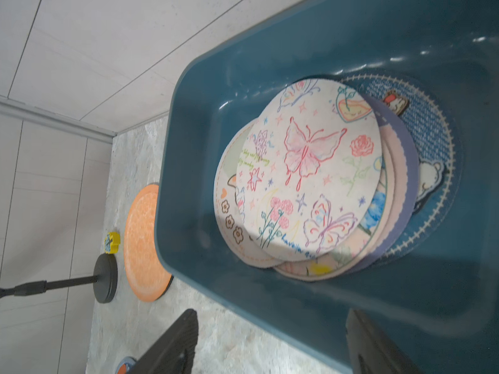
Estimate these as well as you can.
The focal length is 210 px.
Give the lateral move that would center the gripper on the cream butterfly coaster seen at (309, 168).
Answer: 3.6cm right
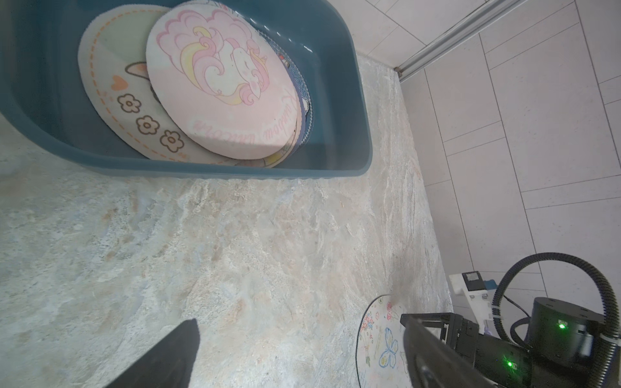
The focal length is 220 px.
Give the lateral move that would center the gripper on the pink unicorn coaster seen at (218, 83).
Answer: 9.7cm left
